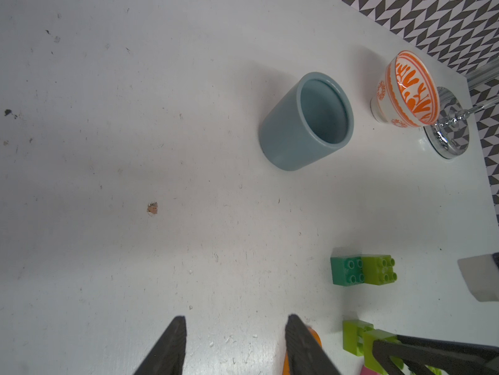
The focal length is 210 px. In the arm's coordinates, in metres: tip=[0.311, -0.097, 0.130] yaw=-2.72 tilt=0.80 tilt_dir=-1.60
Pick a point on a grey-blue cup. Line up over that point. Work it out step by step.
Grey-blue cup: pixel (280, 136)
Spot straight below the gripper: (177, 286)
Error right in the picture ≈ 0.094 m
Error up in the picture ≈ 0.143 m
Picture right, in the arm's axes = (cos(yaw), sin(yaw)) = (cos(-2.72), sin(-2.72)) = (-0.912, -0.409)
Picture up, in the arm's axes = (-sin(yaw), cos(yaw)) = (0.409, -0.912)
Move = error right × picture right + error up × picture up = 0.094 × (-0.912, -0.409) + 0.143 × (0.409, -0.912) = (-0.027, -0.169) m
New position = tip + move = (0.311, -0.097) + (-0.027, -0.169) = (0.284, -0.266) m
Distance to move = √((-0.027)² + (-0.169)²) = 0.171 m
Already lined up (within 0.02 m)? 0.171 ≥ 0.02, so no
